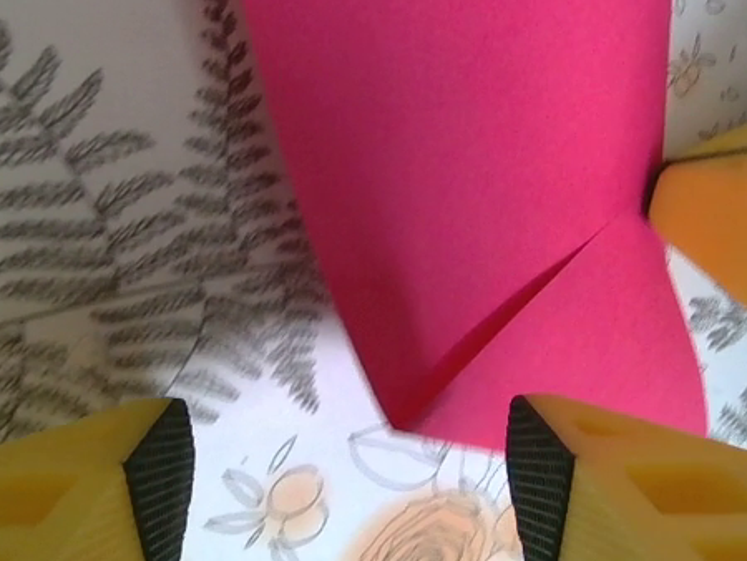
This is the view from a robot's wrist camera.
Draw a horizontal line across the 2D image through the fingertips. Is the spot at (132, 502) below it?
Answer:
yes
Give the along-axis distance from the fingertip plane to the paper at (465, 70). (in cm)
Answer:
4.0 centimeters
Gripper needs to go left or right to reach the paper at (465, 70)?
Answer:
right
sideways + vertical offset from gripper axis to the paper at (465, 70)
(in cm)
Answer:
2.0 centimeters to the right, then 4.1 centimeters up
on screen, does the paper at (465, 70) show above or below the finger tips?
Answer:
above
